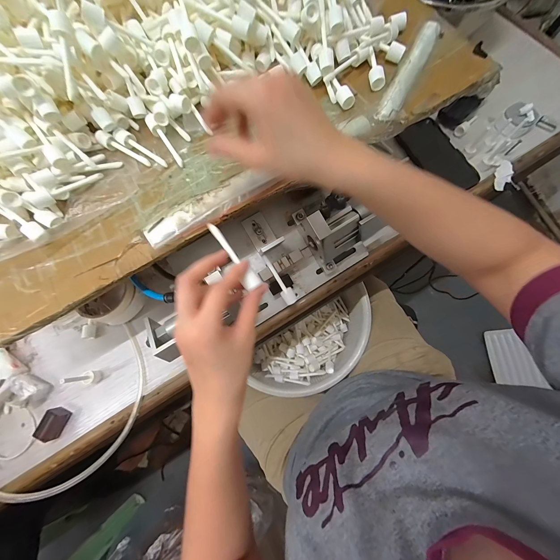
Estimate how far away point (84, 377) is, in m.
0.36
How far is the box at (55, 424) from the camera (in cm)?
37.8
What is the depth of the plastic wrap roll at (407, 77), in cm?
33.3
